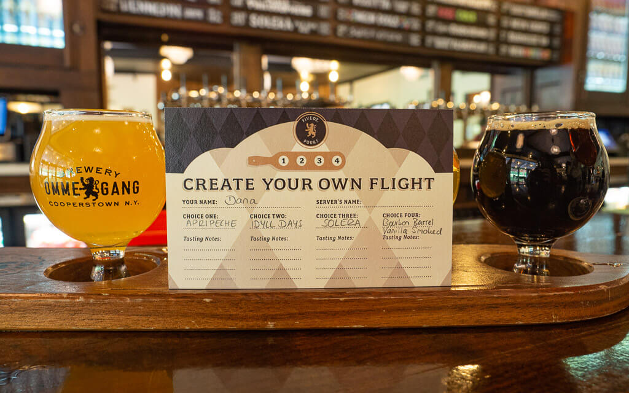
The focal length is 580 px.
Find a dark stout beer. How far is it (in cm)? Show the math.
Pixel: (540, 175)
Edges: (473, 189), (607, 161)
Size in the image = √((607 - 473)² + (189 - 161)²) = 137 px
True size ≈ 7.6 cm
Depth = focal length · true size / size in the image = 580 · 7.6 / 137 = 32.2 cm
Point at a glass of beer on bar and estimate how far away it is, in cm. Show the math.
Pixel: (99, 180)
Edges: (84, 109), (120, 278)
Size in the image = √((120 - 84)² + (278 - 109)²) = 173 px
True size ≈ 9.4 cm
Depth = focal length · true size / size in the image = 580 · 9.4 / 173 = 31.5 cm
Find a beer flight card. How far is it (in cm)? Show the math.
Pixel: (309, 198)
Edges: (167, 198), (449, 198)
Size in the image = 449 - 167 = 282 px
True size ≈ 14.3 cm
Depth = focal length · true size / size in the image = 580 · 14.3 / 282 = 29.4 cm
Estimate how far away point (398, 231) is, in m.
0.300
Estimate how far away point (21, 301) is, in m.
0.290
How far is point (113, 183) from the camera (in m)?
0.316
